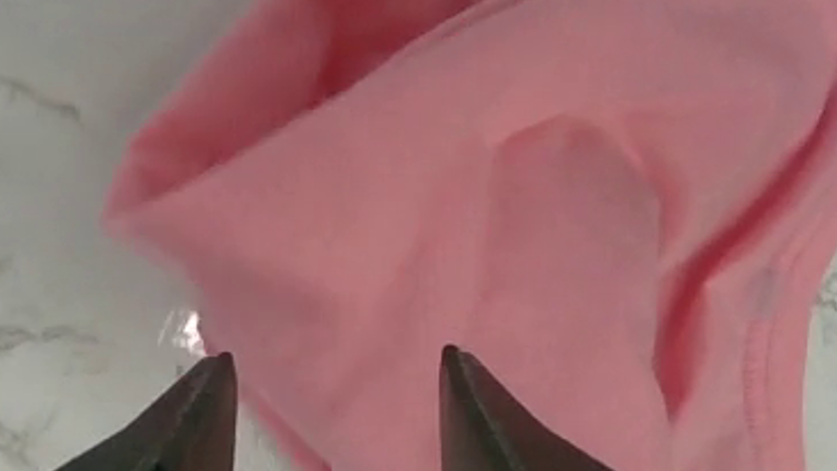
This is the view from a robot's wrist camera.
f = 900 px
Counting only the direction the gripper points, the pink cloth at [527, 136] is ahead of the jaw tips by 0.075 m.
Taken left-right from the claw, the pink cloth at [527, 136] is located 0.044 m to the right.
